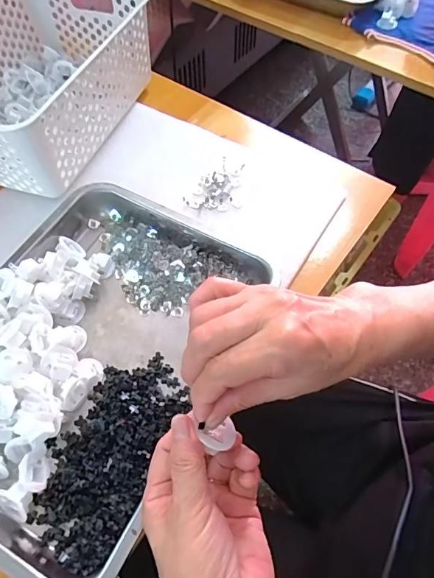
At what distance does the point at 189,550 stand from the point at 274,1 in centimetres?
83.0

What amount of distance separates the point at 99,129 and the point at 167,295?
264mm

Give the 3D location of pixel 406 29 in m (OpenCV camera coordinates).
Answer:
(0.302, -0.410, 0.688)

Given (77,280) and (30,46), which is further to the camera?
(30,46)

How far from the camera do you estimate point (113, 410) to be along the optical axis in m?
0.39

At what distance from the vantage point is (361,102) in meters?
1.22

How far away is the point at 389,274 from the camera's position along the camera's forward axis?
3.454ft

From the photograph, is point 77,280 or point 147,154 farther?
point 147,154

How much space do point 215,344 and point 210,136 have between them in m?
0.42

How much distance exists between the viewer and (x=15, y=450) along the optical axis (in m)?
0.37

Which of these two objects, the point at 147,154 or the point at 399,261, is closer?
the point at 147,154

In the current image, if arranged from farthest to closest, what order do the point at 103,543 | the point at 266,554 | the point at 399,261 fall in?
the point at 399,261 > the point at 103,543 > the point at 266,554

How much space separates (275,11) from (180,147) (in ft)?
1.18

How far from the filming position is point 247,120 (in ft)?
2.07

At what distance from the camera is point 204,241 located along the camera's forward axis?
476mm

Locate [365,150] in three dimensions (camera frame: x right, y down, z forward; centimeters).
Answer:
(41.1, -37.8, 117.6)

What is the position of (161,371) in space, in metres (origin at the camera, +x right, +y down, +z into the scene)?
(-0.056, 0.086, 0.419)

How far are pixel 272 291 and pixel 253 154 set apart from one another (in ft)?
1.15

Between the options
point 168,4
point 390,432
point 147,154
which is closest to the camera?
point 390,432

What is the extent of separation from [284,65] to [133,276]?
0.97 meters

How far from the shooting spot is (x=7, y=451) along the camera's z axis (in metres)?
0.36

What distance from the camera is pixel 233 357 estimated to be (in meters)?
0.24

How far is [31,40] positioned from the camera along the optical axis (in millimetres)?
652
